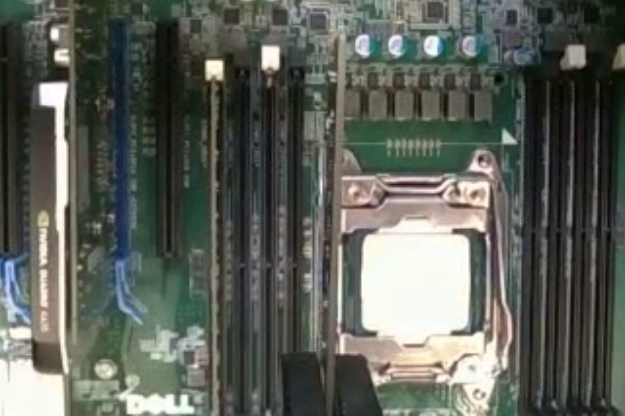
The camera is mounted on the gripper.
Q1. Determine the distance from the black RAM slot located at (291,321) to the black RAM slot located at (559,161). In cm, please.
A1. 12.3 centimeters

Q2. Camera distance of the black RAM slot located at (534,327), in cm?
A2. 30.6 centimeters

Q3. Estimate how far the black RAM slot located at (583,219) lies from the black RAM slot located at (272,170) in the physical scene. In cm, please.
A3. 12.5 centimeters

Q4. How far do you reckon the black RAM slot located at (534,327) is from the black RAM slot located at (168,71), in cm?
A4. 17.7 centimeters

